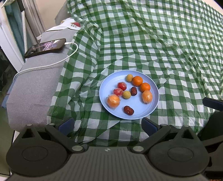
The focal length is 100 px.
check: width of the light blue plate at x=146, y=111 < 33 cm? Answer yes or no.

yes

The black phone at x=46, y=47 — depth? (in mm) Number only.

283

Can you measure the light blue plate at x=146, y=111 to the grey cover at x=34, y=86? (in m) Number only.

0.321

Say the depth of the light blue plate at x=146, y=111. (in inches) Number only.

11.9

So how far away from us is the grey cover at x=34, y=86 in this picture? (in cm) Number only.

20.8

